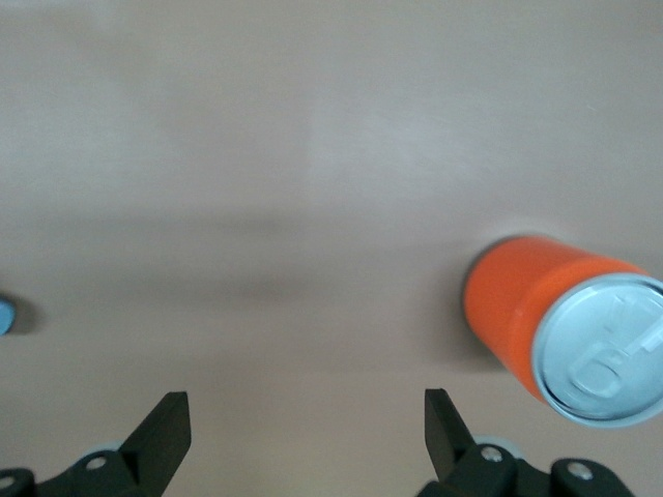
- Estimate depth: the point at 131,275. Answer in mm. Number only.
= 600
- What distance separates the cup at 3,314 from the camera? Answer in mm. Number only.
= 575
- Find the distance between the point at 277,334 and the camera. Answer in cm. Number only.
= 61.7
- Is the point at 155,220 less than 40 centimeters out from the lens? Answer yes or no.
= no
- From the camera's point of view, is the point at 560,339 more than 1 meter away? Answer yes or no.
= no
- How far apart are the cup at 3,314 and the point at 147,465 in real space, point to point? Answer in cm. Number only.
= 62.4
